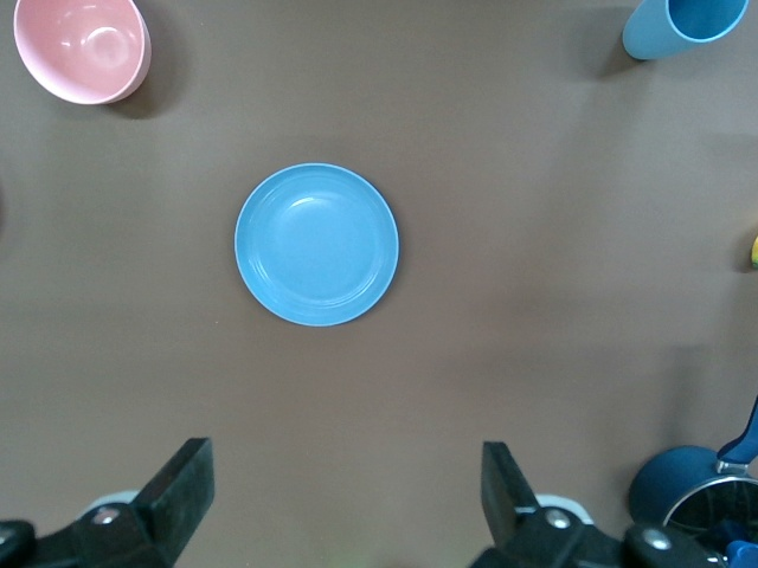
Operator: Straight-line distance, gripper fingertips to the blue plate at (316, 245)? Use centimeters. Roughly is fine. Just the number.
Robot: 43
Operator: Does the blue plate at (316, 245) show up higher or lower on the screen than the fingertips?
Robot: higher
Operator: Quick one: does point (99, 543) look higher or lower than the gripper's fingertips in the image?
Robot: lower
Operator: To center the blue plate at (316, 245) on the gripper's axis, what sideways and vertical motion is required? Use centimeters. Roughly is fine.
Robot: left 7 and up 6
